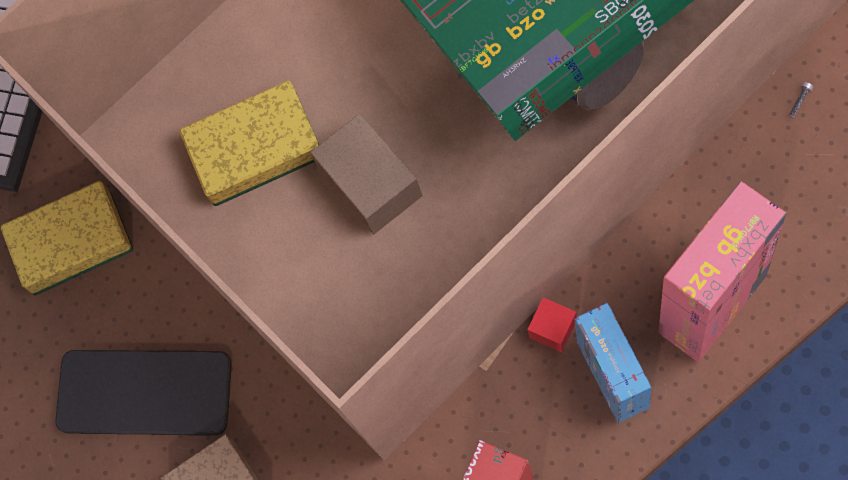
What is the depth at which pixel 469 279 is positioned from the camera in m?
1.106

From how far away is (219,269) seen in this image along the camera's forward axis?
53.54 inches

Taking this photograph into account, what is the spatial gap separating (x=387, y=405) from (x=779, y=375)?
0.975 metres

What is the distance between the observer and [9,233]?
1363 mm

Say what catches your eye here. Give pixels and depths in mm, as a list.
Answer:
- block (552, 324): 1286 mm
- phone (144, 392): 1331 mm

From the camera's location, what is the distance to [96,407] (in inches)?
52.43

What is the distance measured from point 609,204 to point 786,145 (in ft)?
0.606

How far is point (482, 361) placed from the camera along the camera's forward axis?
131.0cm

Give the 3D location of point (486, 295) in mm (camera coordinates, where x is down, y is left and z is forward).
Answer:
(40, -45, 1169)

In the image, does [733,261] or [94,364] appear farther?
[94,364]

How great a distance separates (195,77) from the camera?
4.639ft

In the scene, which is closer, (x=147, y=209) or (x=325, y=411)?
(x=147, y=209)

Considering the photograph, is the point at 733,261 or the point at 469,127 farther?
the point at 469,127

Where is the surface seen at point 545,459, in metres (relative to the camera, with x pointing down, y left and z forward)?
(0.175, -0.097, 1.285)

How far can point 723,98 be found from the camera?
4.217ft

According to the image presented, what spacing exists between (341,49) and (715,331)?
411mm

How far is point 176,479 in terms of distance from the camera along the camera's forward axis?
128.5 centimetres

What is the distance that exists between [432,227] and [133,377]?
27.7cm
